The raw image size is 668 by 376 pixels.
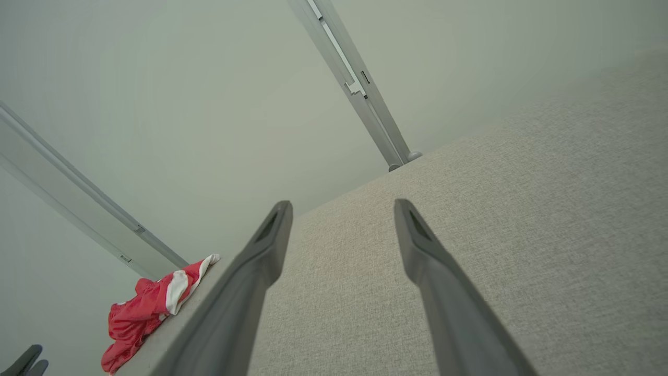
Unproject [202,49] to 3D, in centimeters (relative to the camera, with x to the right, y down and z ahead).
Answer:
(-34.1, -35.4, 65.7)

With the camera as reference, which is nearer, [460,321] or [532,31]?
[460,321]

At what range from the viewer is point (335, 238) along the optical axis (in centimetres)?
37.3

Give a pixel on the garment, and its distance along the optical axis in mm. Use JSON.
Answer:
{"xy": [146, 310], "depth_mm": 478}

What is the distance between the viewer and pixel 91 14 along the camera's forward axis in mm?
635

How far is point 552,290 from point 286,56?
2.202ft

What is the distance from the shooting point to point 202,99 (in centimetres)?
72.6

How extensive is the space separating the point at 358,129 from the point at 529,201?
518 mm

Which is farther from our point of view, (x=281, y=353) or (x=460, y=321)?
(x=281, y=353)

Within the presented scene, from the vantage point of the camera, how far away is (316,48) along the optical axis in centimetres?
62.5

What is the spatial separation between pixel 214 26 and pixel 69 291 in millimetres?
904

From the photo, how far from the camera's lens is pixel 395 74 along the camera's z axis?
2.082 ft

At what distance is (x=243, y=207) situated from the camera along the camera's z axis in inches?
35.73

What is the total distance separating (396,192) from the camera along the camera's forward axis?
0.382 m

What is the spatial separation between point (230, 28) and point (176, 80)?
0.221 m

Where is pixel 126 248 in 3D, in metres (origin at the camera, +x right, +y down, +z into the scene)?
(-0.790, 0.235, 0.958)

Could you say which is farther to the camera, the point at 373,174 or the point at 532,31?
the point at 373,174

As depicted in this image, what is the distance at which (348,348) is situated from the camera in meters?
0.229
